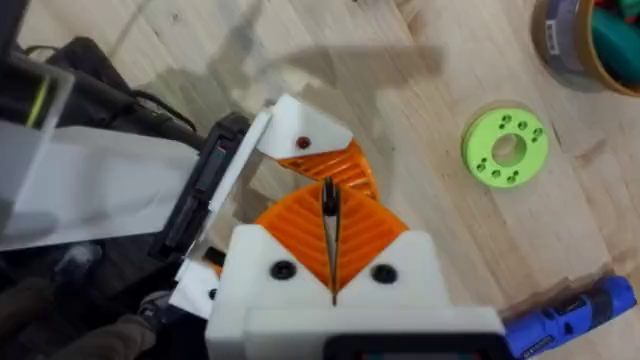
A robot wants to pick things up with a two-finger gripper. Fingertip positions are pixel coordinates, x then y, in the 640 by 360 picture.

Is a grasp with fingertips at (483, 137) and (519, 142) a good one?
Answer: No

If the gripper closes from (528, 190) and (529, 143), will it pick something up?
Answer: No

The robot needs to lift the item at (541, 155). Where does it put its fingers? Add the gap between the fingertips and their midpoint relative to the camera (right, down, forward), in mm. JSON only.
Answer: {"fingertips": [[497, 193], [499, 146]], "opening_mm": 56, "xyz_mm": [199, -5, 419]}

